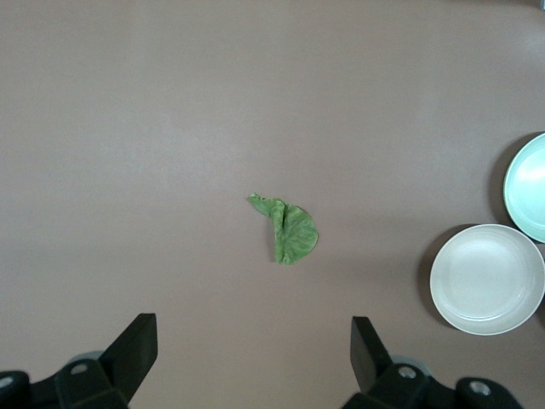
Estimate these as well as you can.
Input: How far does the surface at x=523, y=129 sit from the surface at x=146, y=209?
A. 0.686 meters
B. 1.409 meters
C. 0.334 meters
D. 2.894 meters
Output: A
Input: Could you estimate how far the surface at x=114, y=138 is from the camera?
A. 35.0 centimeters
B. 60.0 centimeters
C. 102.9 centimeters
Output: B
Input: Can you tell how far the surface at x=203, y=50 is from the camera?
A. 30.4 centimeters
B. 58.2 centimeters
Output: B
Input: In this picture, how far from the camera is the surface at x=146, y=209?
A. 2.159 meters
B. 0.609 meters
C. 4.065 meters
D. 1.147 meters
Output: B
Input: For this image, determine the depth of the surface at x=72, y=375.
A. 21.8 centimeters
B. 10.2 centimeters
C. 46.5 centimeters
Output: B
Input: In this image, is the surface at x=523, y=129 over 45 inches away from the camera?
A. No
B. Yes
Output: A
